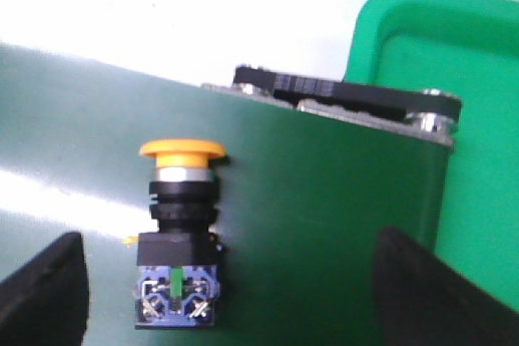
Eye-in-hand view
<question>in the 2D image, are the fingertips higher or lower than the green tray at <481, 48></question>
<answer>lower</answer>
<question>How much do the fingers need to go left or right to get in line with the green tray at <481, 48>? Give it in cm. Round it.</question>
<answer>16 cm to the right</answer>
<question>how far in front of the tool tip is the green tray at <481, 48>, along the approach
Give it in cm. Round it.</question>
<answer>23 cm</answer>
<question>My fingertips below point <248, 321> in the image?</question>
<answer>no</answer>
